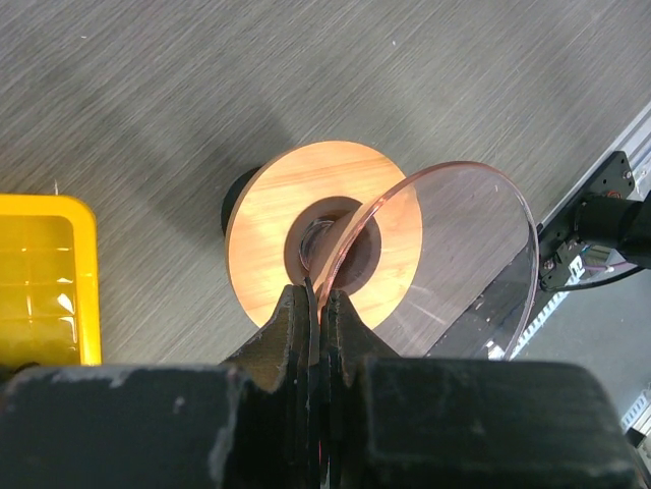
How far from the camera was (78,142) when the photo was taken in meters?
0.28

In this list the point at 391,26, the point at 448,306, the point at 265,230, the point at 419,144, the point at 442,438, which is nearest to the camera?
the point at 442,438

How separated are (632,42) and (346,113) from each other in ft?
1.36

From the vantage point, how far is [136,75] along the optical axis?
28.9cm

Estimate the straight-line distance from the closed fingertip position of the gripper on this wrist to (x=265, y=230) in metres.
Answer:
0.07

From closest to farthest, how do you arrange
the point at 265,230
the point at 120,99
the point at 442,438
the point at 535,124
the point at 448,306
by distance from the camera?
the point at 442,438 < the point at 448,306 < the point at 265,230 < the point at 120,99 < the point at 535,124

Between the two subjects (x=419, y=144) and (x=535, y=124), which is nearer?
(x=419, y=144)

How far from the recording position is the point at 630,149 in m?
0.55

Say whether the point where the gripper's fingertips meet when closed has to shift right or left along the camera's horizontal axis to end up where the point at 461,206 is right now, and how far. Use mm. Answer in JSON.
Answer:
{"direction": "right", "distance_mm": 60}

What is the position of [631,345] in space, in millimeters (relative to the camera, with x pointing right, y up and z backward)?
(510, -166, -660)

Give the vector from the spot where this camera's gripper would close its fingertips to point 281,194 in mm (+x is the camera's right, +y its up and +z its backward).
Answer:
(-20, 45, -56)

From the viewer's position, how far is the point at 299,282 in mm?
220

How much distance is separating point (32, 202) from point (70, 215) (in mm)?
21

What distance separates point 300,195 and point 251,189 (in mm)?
26

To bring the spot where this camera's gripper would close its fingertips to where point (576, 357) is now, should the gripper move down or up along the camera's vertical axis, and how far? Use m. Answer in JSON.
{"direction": "down", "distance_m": 0.149}

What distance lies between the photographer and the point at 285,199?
0.21 metres

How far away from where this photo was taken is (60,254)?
293 millimetres

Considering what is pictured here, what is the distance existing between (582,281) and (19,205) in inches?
25.26

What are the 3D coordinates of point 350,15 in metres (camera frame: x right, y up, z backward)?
(0.021, 0.200, -0.343)

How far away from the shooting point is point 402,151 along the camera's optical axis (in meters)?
0.40

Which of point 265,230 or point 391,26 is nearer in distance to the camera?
point 265,230

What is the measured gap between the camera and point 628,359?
66.8 centimetres

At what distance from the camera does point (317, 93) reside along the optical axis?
34.7cm

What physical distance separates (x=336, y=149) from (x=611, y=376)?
70.2 centimetres

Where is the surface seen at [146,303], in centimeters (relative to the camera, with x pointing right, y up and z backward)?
(-14.8, -4.6, -32.9)

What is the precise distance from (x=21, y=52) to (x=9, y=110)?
0.127 feet

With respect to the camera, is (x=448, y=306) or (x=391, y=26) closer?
(x=448, y=306)
